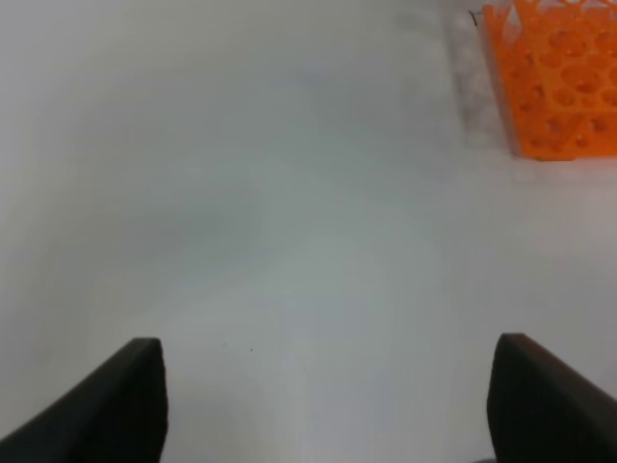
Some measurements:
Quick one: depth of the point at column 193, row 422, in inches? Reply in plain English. 12.0 inches, roughly.
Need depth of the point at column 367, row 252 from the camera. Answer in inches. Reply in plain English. The point at column 367, row 252 sits about 14.4 inches away.
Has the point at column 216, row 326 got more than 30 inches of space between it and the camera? No.
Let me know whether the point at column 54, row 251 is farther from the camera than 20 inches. No.
